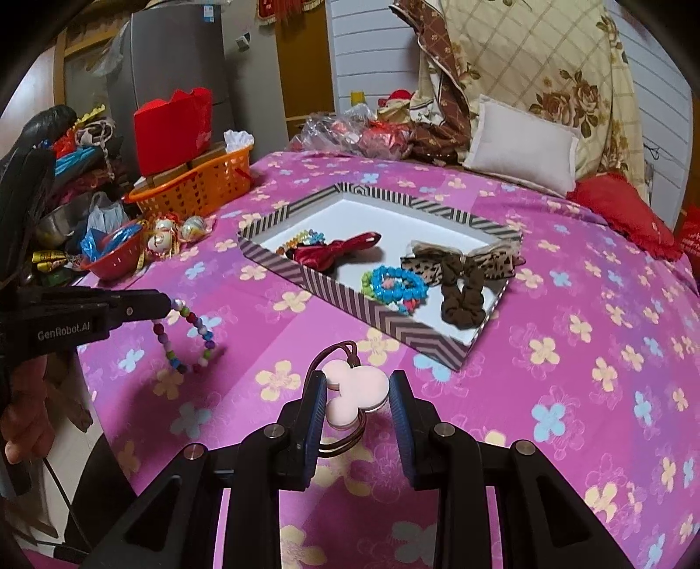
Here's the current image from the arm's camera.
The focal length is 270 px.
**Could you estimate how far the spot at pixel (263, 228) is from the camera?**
37.3 cm

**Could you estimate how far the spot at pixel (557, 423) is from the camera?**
16.0 cm

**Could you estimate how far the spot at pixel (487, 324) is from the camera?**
24.4 cm

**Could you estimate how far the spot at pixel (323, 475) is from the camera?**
15.9 cm

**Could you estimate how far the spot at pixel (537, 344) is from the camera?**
22.0 cm

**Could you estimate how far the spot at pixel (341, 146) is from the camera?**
83.4 cm

